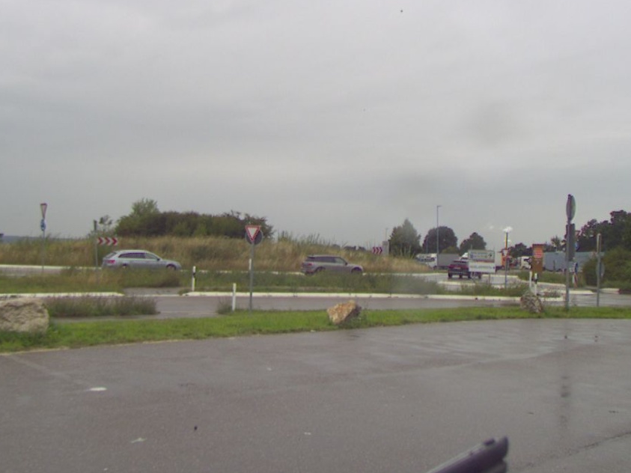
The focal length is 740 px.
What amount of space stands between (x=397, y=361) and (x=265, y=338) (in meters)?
2.54

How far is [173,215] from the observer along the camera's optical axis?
2633 inches

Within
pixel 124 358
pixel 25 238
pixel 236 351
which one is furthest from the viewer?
pixel 25 238

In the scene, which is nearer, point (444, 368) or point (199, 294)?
point (444, 368)

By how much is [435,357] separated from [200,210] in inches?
2387

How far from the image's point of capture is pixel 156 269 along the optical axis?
130ft

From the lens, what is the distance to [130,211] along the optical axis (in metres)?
71.6

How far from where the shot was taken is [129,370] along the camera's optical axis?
824cm

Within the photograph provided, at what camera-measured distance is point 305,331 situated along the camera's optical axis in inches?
488

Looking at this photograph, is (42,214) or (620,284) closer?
(42,214)

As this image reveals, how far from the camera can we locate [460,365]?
951cm

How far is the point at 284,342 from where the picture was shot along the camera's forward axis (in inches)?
433

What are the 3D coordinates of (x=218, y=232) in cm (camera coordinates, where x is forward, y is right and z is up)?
(6657, -884, 37)

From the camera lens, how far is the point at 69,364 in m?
8.54

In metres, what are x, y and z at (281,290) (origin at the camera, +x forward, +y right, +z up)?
(34.75, -1.70, -2.45)

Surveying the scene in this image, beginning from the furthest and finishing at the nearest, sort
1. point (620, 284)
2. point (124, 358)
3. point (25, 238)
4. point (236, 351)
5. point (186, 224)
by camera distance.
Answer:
point (186, 224)
point (25, 238)
point (620, 284)
point (236, 351)
point (124, 358)

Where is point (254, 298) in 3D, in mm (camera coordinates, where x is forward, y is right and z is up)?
(32005, -2677, -2623)

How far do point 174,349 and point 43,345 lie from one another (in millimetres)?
1824

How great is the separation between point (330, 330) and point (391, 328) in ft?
4.15

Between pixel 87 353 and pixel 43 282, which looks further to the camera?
pixel 43 282

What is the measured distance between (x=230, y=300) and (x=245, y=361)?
1850 centimetres

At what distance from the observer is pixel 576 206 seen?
61.7 ft

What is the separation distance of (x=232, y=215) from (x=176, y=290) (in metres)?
36.8
